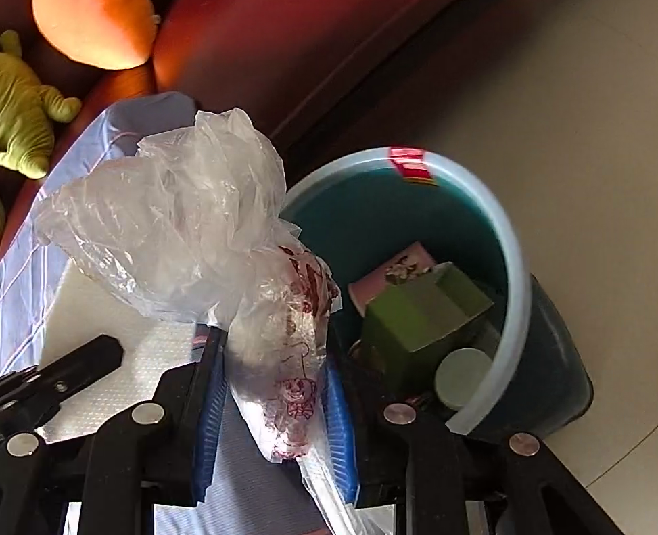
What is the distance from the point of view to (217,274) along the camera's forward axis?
10.4 centimetres

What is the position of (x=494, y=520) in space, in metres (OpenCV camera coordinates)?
(0.033, 0.048, 0.064)

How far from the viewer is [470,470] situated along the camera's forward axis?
73 millimetres

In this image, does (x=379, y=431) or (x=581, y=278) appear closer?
(x=379, y=431)

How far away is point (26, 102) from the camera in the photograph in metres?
0.68

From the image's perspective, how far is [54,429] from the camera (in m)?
0.16

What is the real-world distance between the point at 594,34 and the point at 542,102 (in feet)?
0.76

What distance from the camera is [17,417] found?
0.400ft

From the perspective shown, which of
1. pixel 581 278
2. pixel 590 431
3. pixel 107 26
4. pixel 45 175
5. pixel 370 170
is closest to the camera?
pixel 370 170

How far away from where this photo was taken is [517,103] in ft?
2.36

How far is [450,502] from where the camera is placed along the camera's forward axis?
60 mm

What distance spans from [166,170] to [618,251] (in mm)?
685

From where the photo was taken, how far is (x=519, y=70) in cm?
73.2

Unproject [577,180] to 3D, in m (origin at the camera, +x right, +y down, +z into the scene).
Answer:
(0.440, -0.139, 0.624)

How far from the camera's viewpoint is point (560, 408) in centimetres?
42.5

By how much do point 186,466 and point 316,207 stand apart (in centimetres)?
30.0

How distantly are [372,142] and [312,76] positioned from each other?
18.9 centimetres

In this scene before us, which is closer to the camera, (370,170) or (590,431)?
(370,170)

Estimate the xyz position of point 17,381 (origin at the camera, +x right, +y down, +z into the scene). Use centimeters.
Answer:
(-16.9, 6.9, 17.7)

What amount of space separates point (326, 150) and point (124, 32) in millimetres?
508

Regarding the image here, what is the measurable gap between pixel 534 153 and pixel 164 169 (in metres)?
0.73

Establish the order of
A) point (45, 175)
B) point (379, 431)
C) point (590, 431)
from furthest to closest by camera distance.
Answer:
point (45, 175), point (590, 431), point (379, 431)

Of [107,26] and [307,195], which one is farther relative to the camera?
[107,26]
